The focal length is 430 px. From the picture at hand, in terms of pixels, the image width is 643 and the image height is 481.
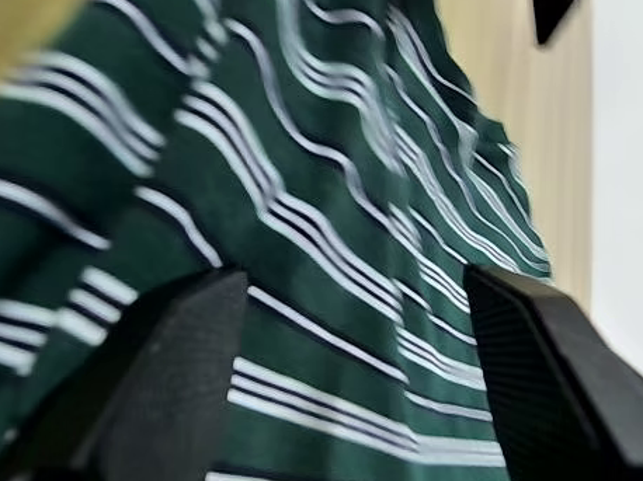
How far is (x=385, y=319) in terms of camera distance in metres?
0.180

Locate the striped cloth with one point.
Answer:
[280, 164]

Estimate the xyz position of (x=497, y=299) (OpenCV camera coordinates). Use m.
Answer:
(0.033, 0.011, 0.079)

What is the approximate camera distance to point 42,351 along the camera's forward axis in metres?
0.097

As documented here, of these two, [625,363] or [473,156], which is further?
[473,156]

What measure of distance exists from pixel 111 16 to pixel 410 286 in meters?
0.166

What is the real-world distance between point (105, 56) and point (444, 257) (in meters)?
0.208

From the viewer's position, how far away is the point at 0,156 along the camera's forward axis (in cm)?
9.5

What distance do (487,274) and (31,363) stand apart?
10.2cm

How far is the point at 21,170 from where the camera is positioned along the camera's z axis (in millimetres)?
97

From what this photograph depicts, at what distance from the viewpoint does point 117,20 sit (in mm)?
113

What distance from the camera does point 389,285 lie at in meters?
0.187

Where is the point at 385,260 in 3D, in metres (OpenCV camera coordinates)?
(0.028, 0.009, 0.188)

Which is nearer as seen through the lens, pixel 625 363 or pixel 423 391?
pixel 625 363

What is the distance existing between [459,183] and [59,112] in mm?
251

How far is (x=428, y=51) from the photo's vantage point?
0.893 ft

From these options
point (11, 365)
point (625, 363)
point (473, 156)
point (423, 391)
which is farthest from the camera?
point (473, 156)

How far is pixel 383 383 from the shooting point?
0.578ft
